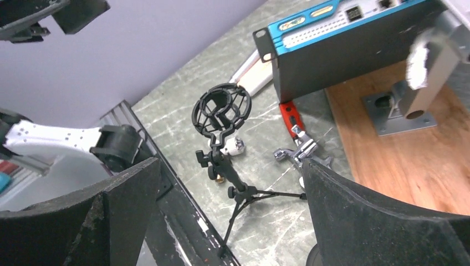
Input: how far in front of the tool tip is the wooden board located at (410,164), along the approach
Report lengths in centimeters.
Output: Around 14.0 cm to go.
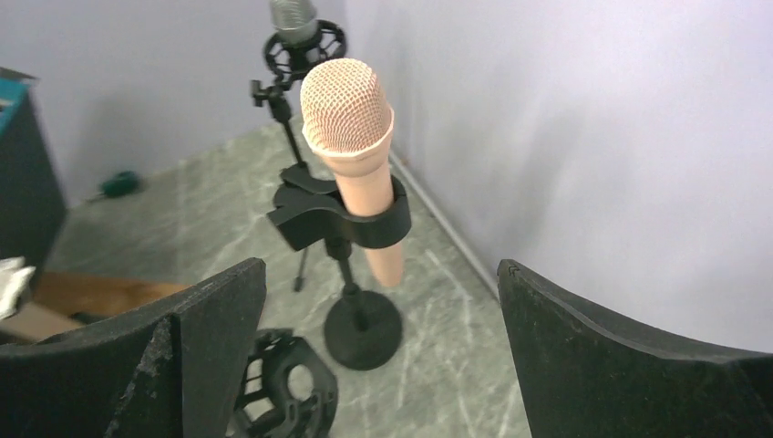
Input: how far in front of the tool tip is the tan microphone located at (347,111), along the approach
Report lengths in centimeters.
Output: Around 8.0 cm to go.
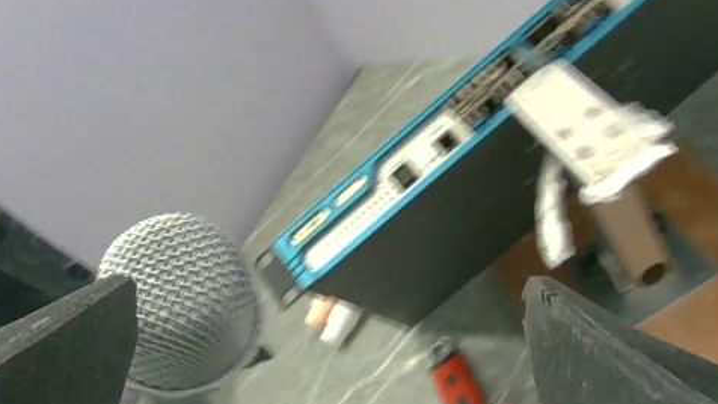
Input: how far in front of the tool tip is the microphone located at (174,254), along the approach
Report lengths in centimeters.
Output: Around 2.7 cm to go.
